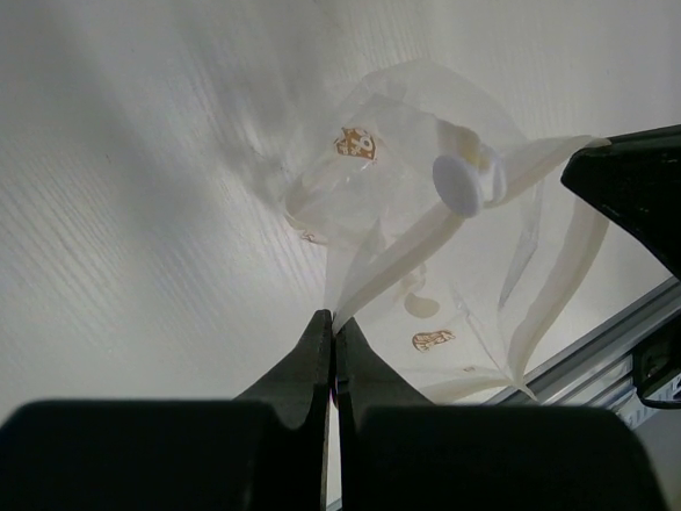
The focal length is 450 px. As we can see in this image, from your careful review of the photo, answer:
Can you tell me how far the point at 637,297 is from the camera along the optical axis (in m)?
0.41

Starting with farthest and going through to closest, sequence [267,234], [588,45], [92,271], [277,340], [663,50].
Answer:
[663,50], [588,45], [277,340], [267,234], [92,271]

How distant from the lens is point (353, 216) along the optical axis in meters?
0.27

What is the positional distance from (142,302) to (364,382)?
0.596ft

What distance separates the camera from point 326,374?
9.2 centimetres

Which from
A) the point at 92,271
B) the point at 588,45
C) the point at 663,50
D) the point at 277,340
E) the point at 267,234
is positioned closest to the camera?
the point at 92,271

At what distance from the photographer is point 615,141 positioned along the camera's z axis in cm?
13.1

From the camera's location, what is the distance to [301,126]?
0.773ft

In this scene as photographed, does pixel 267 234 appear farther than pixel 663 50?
No

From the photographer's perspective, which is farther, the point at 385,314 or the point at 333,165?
the point at 385,314

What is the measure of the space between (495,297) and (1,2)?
1.097 feet

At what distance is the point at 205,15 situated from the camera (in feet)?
0.67

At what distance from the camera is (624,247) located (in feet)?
1.25

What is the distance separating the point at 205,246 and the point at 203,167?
1.61 inches

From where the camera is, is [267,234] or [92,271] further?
[267,234]

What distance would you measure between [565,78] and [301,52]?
18.2cm

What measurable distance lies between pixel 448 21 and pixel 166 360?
0.798ft

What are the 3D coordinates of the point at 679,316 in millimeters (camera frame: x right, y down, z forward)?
(339, 61, 445)

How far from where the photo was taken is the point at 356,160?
256 mm

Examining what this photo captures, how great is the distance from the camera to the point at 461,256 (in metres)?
0.32

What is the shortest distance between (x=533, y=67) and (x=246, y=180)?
0.629ft

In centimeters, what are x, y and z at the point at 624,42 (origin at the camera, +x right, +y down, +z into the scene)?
(19.2, -14.4, 30.4)

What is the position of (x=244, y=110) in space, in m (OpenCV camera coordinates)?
(-0.047, -0.071, 0.222)
